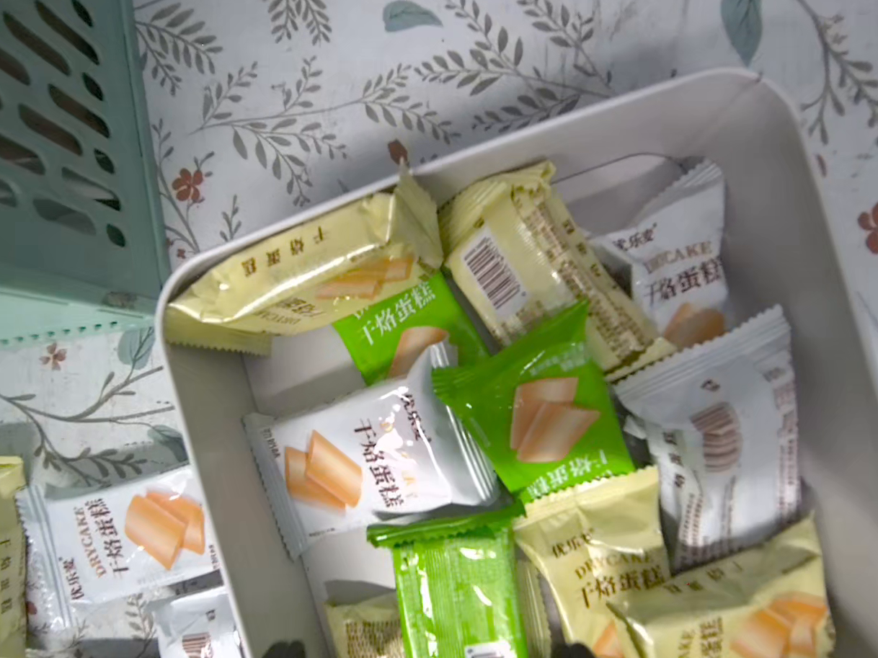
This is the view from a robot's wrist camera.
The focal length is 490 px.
Input: The green packet at (533,398): how wide?
1. 12 mm 2. 29 mm 3. 45 mm 4. 19 mm
Output: 3.
Input: need distance the green packet at (533,398) to the small white packet at (710,402)
1. 54 mm 2. 244 mm 3. 115 mm 4. 26 mm
Output: 1.
Input: How long is the small white packet at (710,402) in reality?
1. 137 mm 2. 67 mm
Output: 2.
